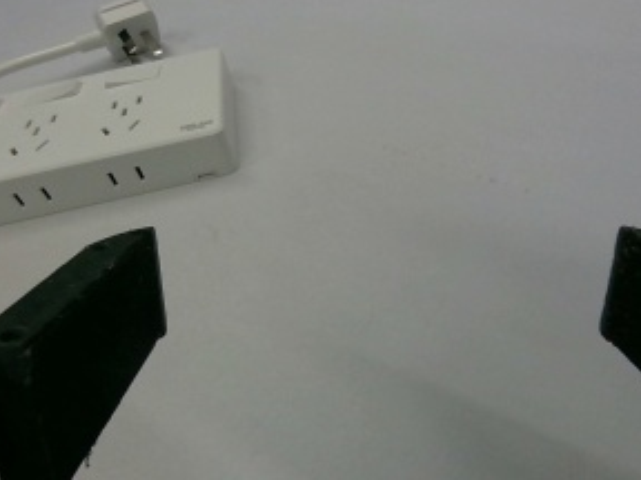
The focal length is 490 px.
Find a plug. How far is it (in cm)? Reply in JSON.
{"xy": [127, 21], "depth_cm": 31.2}
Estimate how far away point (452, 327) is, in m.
0.157
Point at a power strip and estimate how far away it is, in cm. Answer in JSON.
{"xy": [47, 150], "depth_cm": 22.1}
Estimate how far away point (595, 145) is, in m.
0.207
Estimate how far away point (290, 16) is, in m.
0.349
